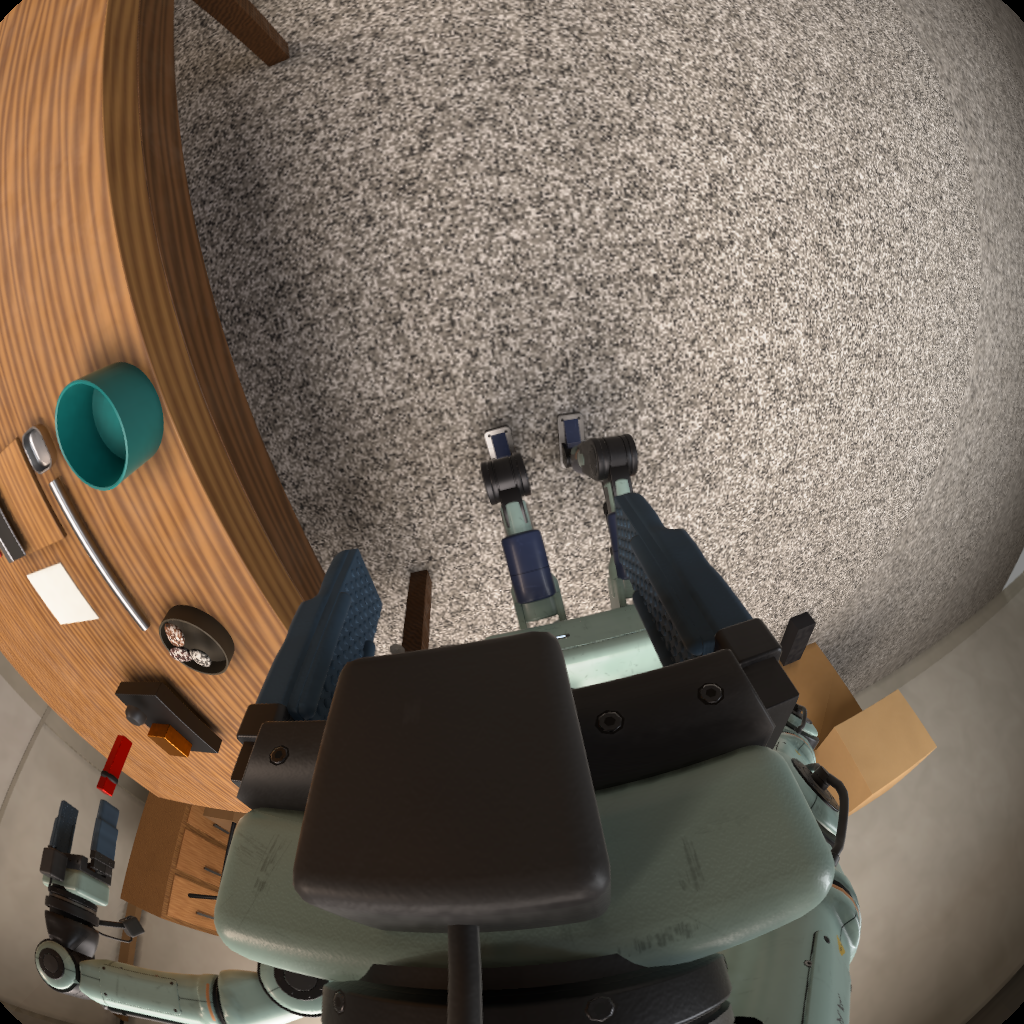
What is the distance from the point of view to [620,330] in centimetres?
103.2

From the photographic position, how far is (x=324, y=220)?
80.0 centimetres

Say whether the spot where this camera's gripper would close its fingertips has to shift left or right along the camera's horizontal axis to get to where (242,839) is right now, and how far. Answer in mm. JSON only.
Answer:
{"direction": "left", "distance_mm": 37}

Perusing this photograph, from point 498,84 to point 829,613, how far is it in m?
2.644

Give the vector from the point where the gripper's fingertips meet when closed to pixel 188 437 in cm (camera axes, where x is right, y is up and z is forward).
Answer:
(-28.6, 8.3, 14.9)

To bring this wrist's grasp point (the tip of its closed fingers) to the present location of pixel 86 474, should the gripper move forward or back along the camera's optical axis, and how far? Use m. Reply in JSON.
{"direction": "forward", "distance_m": 0.089}

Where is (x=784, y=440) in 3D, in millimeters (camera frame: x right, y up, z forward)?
(939, 246, 1253)

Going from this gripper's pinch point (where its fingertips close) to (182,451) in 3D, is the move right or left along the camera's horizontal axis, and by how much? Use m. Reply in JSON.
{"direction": "left", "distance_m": 0.287}

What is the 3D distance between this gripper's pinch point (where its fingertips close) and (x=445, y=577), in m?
1.269

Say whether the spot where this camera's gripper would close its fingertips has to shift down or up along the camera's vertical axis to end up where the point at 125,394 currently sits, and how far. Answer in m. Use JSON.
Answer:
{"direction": "up", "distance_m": 0.109}

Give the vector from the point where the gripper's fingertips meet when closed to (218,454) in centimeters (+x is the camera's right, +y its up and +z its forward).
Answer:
(-28.3, 7.3, 19.5)

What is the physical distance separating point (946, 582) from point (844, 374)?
254.5 centimetres

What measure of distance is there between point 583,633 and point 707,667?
544 mm

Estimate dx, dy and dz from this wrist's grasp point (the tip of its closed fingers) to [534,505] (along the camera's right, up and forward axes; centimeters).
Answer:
(7.6, 3.5, 112.6)

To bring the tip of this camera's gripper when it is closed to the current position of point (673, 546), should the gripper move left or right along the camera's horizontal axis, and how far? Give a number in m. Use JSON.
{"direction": "right", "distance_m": 0.053}

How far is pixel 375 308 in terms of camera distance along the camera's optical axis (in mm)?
939

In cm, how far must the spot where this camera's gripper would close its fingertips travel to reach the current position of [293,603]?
39.3

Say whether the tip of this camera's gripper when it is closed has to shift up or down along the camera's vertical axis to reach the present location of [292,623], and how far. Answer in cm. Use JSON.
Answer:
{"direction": "down", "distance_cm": 1.8}

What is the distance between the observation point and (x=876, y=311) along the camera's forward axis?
1.012 meters

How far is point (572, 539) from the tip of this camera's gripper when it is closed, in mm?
1227
